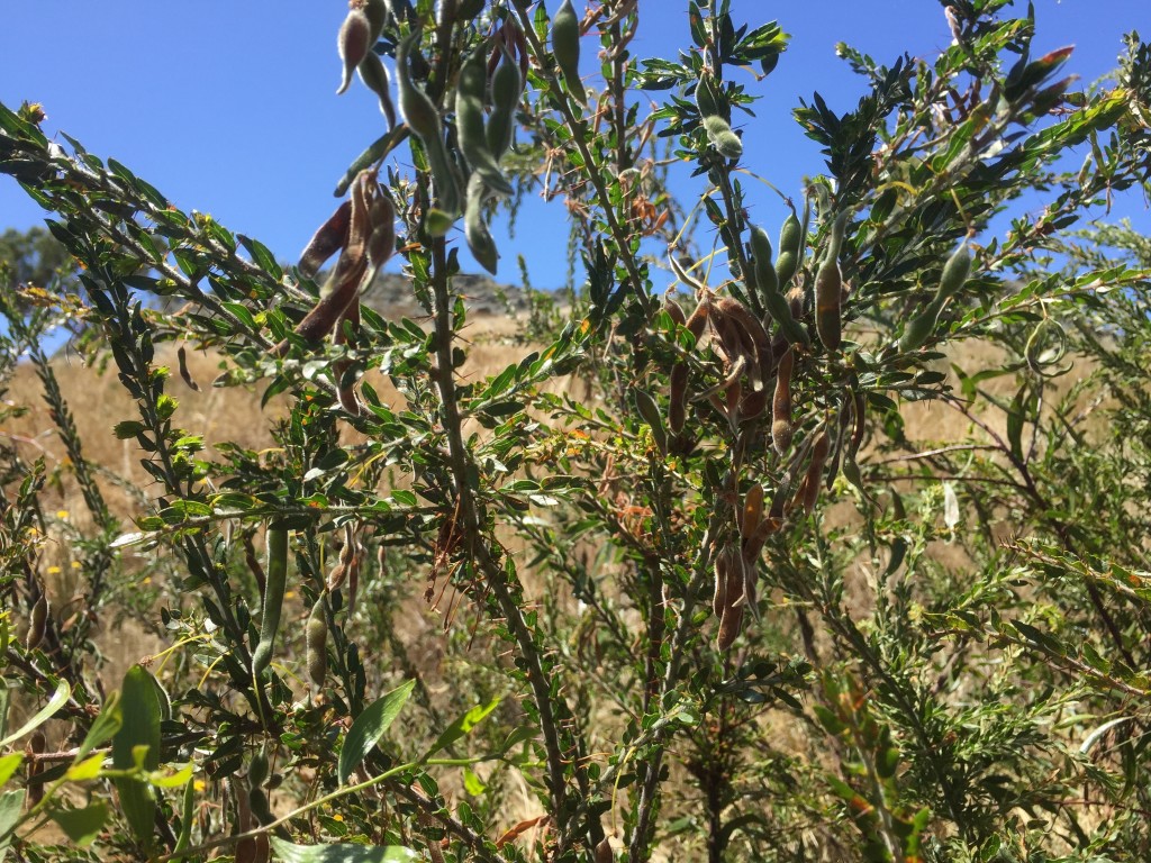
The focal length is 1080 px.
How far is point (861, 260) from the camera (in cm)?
45.2
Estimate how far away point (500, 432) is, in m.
0.43
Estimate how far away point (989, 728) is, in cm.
52.8
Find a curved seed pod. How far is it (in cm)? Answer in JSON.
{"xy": [272, 596], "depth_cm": 40.4}
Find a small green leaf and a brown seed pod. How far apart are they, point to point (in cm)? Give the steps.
Small green leaf: at (372, 728), depth ~ 36.5 cm
Brown seed pod: at (782, 405), depth ~ 38.6 cm
Difference across the image ~ 17.9 cm
Depth difference = 38.6 - 36.5 = 2.1 cm
Distance = sqrt(difference across the image**2 + depth difference**2) = sqrt(17.9**2 + 2.1**2) = 18.0 cm
